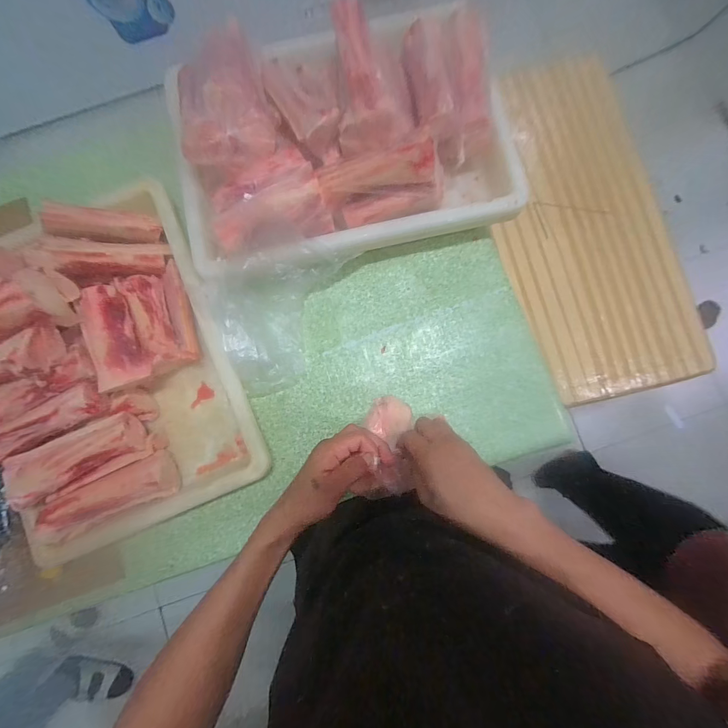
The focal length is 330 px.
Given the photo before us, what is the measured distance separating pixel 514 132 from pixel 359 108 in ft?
1.842

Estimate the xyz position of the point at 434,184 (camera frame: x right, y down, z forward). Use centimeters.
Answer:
(11.5, -29.5, 53.8)

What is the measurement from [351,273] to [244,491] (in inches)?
18.71

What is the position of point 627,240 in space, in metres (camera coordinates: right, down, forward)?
(0.672, -0.314, 0.836)

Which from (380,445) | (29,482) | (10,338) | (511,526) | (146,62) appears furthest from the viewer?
(146,62)

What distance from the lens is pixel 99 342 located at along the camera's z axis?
0.563 m

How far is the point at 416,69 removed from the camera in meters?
0.577

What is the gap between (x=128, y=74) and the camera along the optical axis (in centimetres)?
182.7

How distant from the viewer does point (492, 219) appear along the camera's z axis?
0.565 m

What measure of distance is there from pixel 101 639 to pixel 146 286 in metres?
1.584

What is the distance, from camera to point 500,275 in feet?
2.138

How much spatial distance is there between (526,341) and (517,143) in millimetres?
596

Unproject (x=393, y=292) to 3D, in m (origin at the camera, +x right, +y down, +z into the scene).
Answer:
(0.059, -0.143, 0.654)

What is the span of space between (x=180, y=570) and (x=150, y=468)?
0.216 meters

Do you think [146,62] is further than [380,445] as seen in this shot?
Yes

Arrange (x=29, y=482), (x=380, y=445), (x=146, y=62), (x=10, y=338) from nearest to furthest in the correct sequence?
1. (x=380, y=445)
2. (x=10, y=338)
3. (x=29, y=482)
4. (x=146, y=62)

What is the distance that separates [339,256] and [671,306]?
84.3cm

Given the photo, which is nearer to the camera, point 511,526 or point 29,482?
point 511,526

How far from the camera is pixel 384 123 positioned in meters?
0.559

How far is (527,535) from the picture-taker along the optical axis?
298mm

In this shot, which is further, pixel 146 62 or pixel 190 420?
pixel 146 62

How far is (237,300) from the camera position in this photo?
57.1 centimetres

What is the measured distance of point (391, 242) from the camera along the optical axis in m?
0.586
